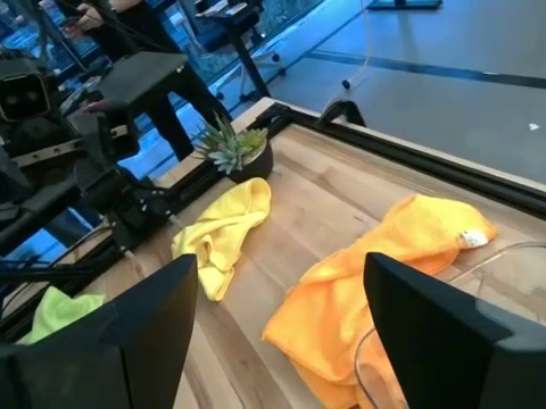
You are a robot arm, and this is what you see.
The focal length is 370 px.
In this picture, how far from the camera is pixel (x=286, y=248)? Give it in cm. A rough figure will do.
About 53 cm.
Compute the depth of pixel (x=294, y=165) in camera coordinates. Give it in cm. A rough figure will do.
About 66 cm.
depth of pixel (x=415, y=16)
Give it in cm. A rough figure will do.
About 298 cm.
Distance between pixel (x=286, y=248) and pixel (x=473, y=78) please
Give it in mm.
About 2070 mm.
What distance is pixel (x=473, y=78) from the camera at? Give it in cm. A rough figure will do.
About 211 cm.
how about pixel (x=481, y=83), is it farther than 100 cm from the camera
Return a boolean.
True
